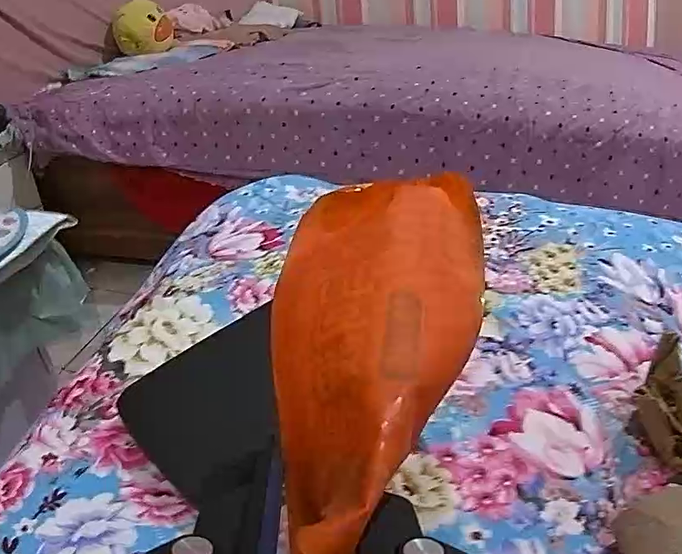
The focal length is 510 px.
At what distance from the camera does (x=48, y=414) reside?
0.22 meters

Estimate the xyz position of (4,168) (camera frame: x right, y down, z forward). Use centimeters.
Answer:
(-82.1, -29.2, 105.6)

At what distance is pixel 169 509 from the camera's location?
0.17 metres

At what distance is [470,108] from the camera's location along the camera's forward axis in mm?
850

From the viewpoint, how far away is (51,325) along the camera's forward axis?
56.8 cm

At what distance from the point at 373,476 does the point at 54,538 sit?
6.12 inches

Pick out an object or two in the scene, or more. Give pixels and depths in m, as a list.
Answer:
- floral cloth (555,314): 0.263 m
- purple bed (430,123): 0.859 m
- orange plastic wrapper (376,330): 0.083 m

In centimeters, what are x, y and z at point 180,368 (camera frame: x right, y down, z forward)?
(-7.2, 4.0, 22.0)

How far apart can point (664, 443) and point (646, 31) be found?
2862mm

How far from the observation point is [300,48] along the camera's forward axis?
1.51 m

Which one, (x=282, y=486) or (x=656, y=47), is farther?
(x=656, y=47)

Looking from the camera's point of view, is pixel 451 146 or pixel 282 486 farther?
pixel 451 146

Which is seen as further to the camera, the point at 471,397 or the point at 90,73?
the point at 90,73

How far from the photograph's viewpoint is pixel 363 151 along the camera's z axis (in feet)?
3.01

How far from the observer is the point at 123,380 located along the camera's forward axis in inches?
9.10

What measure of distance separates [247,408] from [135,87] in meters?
1.14

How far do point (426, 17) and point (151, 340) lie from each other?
2757mm

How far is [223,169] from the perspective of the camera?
3.328ft
